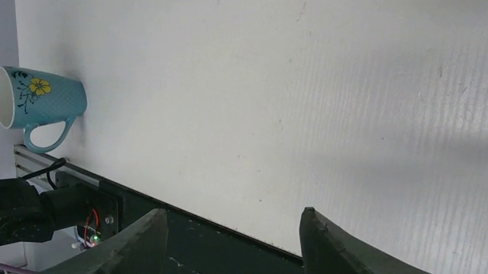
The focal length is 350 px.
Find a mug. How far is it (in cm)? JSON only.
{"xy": [38, 97], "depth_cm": 45.8}
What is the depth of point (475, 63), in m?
0.215
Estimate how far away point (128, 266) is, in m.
0.093
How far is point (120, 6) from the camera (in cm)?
43.7
